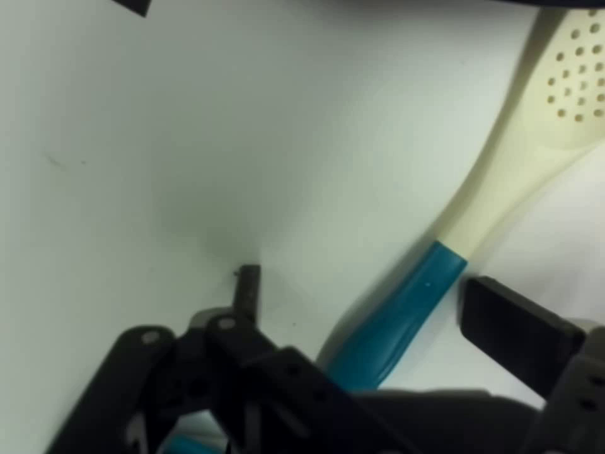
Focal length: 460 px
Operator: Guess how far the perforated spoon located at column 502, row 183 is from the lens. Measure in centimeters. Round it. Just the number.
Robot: 15
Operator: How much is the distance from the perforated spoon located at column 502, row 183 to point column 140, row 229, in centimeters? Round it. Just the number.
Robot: 12
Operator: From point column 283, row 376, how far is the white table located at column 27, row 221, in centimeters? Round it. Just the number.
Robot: 13
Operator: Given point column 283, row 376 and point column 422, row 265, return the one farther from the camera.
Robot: point column 422, row 265
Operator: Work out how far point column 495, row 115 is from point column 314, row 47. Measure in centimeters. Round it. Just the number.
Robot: 6
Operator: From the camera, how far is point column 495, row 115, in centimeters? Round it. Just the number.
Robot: 15
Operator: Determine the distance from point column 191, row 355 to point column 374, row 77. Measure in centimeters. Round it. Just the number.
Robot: 10
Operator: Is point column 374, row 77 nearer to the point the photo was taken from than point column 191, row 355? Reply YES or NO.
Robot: NO.
